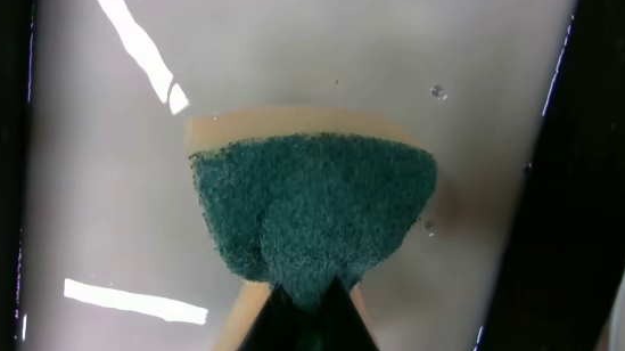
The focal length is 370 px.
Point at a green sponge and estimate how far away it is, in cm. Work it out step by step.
Location: (314, 198)
Edges: (211, 232), (421, 209)
Span in the image = sqrt((421 - 211)^2 + (232 - 209)^2) = 211 px
True span ≈ 5.3 cm
Depth = focal length * true span / span in the image = 370 * 5.3 / 211 = 9.3 cm
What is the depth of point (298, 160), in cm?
8.9
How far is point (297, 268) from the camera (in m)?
0.09
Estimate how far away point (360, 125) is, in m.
0.13
